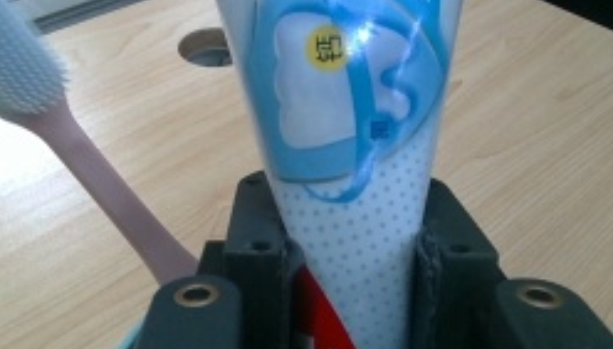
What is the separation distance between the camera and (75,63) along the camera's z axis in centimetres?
34.7

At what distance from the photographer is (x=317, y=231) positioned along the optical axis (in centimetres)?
8.4

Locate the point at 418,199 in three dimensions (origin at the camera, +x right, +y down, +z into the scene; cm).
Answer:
(1.8, 0.4, 8.7)

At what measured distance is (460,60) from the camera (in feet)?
1.23

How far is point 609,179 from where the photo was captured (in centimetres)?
29.7

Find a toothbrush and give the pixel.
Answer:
[28,100]

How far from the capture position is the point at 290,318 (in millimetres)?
85

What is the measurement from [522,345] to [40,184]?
0.26 meters

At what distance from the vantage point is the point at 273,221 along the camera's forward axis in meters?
0.09

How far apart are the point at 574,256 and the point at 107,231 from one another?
0.22 meters

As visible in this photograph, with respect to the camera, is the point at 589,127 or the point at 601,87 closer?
the point at 589,127

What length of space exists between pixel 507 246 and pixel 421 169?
192mm

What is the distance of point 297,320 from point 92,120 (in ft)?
0.84

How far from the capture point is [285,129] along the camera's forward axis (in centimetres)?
7.9

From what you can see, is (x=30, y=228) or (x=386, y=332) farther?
(x=30, y=228)

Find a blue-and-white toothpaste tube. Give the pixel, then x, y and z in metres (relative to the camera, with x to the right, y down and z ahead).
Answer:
(349, 137), at (0.006, -0.005, 0.079)

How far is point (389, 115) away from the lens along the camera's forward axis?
7.9 cm

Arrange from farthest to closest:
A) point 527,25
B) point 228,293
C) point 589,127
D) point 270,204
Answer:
point 527,25 → point 589,127 → point 270,204 → point 228,293

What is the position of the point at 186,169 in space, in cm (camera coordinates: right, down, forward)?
(-6.3, -0.2, 28.2)
